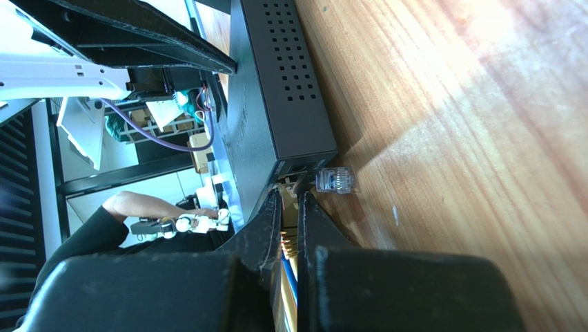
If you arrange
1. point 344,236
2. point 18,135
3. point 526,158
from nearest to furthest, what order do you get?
point 526,158, point 344,236, point 18,135

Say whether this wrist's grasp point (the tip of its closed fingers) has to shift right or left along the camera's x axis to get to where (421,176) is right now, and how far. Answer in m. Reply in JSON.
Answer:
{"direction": "right", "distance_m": 0.041}

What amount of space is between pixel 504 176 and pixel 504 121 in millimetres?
13

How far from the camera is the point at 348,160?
13.4 cm

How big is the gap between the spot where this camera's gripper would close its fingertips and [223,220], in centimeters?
94.5

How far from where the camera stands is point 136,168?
4.381 metres

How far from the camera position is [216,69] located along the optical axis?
0.176 meters

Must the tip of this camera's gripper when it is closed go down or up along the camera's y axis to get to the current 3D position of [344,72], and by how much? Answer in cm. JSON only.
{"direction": "up", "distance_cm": 5.4}

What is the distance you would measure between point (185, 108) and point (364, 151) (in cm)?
97.8

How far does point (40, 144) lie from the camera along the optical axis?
3820mm

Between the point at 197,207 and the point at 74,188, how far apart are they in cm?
384.7

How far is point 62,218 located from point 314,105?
473.9cm

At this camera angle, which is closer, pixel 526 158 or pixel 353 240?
pixel 526 158

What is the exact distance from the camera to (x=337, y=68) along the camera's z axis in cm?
12.2

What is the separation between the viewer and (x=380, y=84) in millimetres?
99

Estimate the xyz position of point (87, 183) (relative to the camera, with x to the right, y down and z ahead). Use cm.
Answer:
(-282.2, 27.4, 410.6)

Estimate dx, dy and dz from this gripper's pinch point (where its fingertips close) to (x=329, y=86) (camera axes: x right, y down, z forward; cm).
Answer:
(1.8, -5.2, -1.7)

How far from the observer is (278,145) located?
11.5 cm

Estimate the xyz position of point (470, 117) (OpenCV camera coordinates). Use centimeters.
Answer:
(4.3, -1.1, 7.0)

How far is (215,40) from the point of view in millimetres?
398

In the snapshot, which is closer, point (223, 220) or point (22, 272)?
point (223, 220)

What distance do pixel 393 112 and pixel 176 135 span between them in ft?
18.266

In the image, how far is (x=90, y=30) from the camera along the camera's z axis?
0.150 m

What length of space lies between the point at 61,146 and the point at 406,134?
16.765 feet

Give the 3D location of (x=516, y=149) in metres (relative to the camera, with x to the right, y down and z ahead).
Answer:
(0.048, -0.003, 0.062)

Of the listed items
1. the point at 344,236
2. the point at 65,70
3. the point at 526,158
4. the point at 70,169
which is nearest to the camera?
the point at 526,158

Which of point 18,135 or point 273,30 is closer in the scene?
point 273,30
